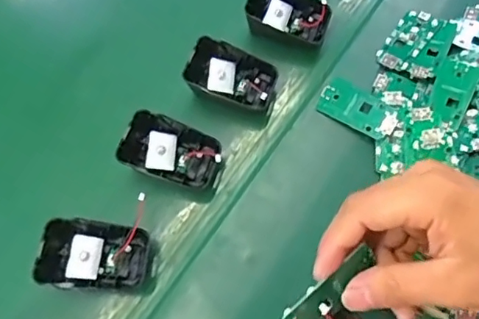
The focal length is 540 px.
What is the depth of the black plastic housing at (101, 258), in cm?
37.1
